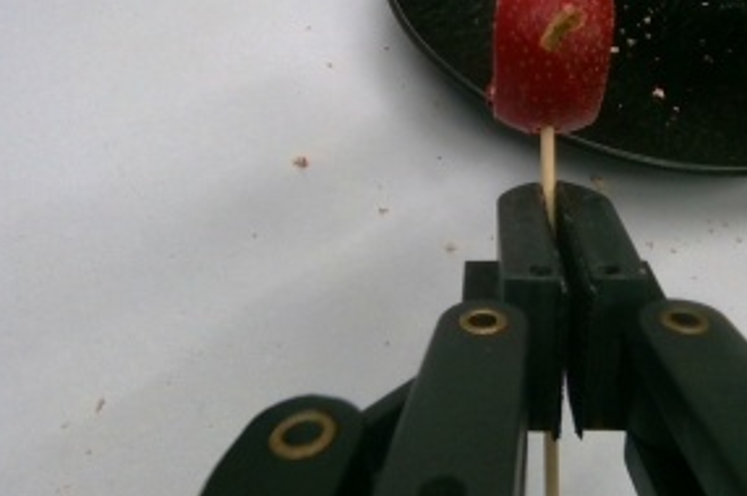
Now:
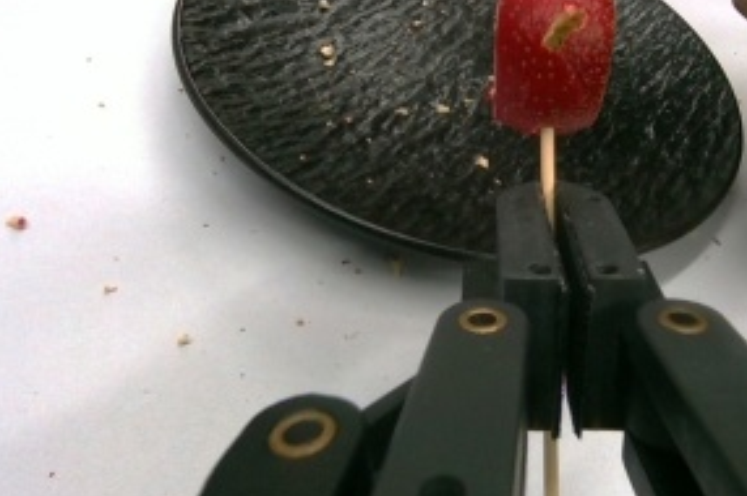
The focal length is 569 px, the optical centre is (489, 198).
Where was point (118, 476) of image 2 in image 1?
hidden
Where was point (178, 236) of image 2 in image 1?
[419, 166]
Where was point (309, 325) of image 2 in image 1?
hidden
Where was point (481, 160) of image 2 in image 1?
[656, 91]
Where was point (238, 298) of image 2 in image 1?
[480, 213]
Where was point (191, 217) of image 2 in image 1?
[425, 151]
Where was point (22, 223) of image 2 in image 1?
[301, 160]
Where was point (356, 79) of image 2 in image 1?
hidden
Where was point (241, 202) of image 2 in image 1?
[460, 137]
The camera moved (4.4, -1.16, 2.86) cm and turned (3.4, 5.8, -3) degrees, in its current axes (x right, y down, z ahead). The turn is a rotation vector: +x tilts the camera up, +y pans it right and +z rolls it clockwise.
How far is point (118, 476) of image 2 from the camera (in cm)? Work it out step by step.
In image 1: hidden, so can't triangulate
Estimated depth ≈ 11.6 cm
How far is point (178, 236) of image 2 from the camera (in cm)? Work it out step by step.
In image 1: (419, 166)
Lens distortion: small
With the camera's turn undone = (419, 166) rotated by (-3.4, -5.8, 3) degrees = (361, 194)
Parallax in x = 361 - 178 = 183 px
Pixels from centre = 361 - 489 = -128 px
Depth = (focal length · move right - pixels from centre · move ahead) / parallax = (569 · 4.4 - (-128) · 2.86) / 183 = (2503.6 - (-366.08)) / 183 = 2869.68 / 183 = 15.7 cm
